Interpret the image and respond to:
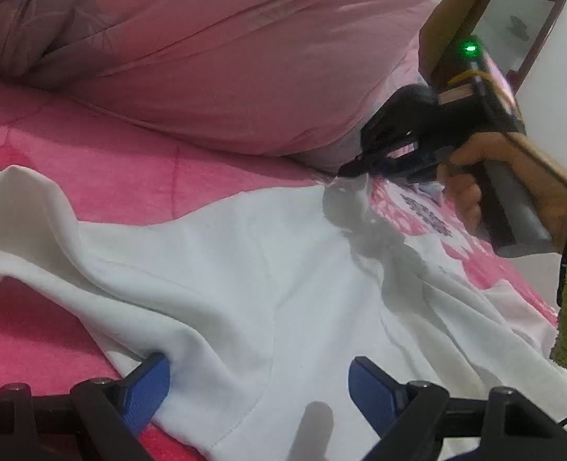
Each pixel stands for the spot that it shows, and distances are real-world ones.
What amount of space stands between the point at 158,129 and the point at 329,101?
6.68 inches

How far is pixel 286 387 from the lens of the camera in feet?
0.509

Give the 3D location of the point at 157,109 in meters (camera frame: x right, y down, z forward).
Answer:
(-0.114, -0.114, 0.332)

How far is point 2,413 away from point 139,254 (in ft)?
0.377

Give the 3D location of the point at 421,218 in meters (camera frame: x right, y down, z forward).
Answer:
(0.232, -0.023, 0.622)

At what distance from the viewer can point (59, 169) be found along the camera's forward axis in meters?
0.223

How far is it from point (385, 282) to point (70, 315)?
0.229m

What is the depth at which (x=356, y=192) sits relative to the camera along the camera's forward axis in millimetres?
365

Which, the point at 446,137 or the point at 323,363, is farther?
the point at 446,137

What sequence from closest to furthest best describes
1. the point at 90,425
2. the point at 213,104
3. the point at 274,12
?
the point at 90,425, the point at 274,12, the point at 213,104

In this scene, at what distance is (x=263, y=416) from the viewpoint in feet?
0.451

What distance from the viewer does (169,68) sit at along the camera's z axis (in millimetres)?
300

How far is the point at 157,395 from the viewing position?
113mm

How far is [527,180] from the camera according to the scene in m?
0.247

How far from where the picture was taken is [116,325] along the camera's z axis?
0.406ft

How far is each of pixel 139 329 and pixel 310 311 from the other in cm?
11.0

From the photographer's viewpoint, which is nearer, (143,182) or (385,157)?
(143,182)

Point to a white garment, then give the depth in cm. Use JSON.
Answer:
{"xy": [255, 280], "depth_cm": 20.9}
